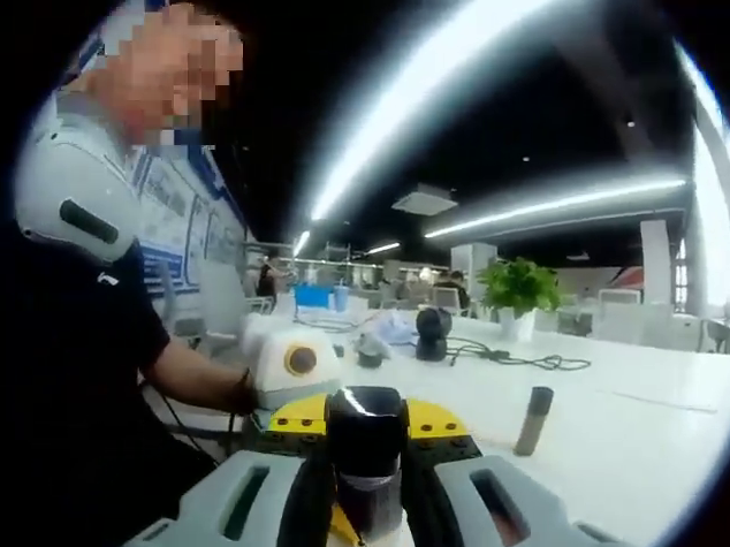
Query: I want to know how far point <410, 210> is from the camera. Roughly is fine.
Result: 436 centimetres.
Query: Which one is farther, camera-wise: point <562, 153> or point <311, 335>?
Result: Point <562, 153>.
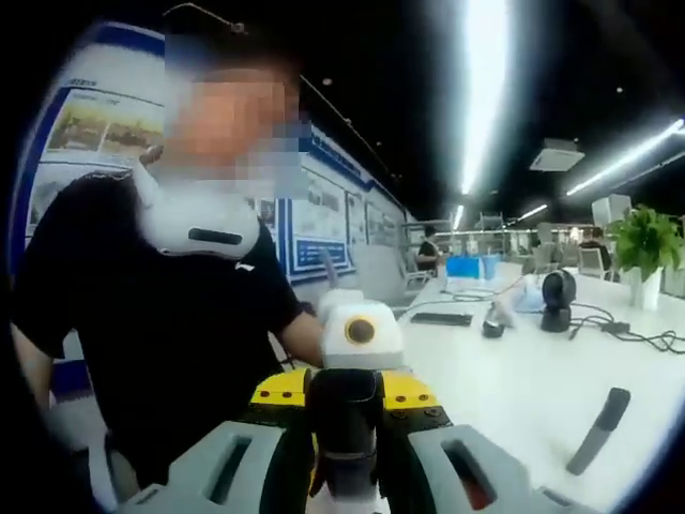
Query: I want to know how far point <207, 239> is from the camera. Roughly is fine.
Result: 26 centimetres.
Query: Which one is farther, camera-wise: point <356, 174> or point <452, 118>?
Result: Point <356, 174>.
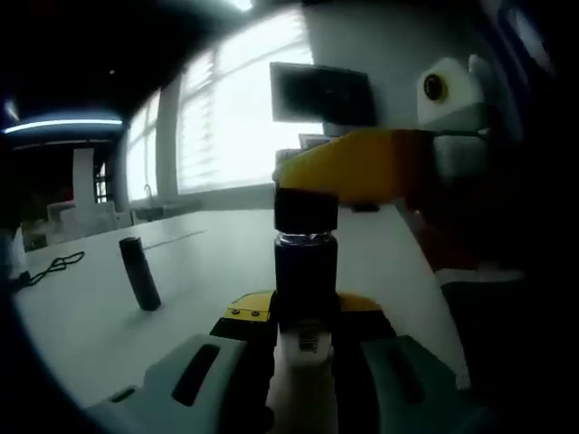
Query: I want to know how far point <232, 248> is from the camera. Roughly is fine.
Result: 38 centimetres.
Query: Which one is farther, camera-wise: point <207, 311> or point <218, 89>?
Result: Point <218, 89>.
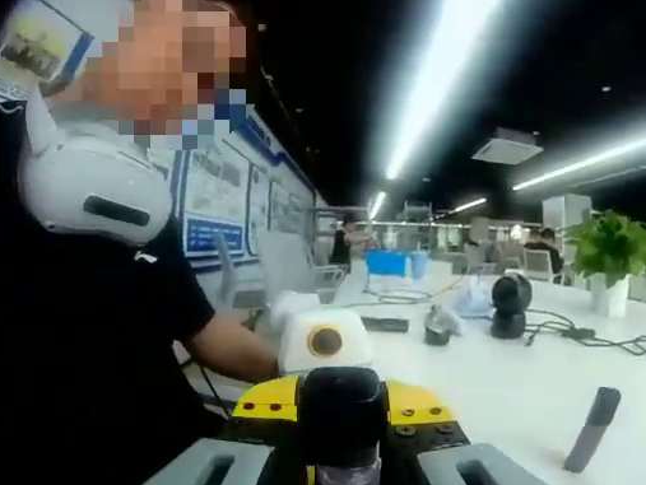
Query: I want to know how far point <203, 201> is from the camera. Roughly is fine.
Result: 192 centimetres.
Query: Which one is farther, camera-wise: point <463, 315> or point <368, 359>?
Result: Point <463, 315>.
